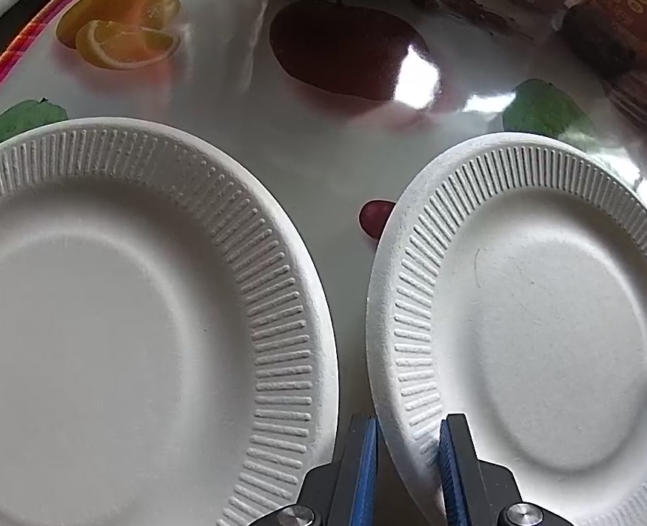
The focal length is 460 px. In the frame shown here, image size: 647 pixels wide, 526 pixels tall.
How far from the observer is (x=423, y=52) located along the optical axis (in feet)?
0.722

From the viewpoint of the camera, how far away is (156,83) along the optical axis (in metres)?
0.177

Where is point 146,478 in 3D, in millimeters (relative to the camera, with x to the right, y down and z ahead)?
(-52, 58, 111)

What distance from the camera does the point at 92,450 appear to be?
11.1cm

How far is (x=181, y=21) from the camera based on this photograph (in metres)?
0.196

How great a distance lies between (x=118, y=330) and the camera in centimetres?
12.8

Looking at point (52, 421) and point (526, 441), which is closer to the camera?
point (52, 421)

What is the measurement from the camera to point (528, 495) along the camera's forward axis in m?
0.125

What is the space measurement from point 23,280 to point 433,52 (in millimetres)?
216

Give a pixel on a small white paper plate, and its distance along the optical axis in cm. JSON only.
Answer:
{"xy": [540, 326], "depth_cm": 15.4}

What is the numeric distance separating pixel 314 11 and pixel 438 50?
0.229ft

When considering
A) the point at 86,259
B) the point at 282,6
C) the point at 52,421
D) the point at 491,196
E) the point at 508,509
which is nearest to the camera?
the point at 508,509

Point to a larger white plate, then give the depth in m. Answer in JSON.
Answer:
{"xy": [87, 350], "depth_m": 0.123}

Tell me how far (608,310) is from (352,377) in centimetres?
11.4

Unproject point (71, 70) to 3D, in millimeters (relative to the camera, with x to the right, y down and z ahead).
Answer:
(-118, -89, 172)

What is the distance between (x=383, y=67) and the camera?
20.7cm

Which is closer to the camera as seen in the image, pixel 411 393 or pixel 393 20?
pixel 411 393

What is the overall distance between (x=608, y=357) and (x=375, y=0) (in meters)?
0.226

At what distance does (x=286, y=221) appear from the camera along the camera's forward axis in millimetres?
138
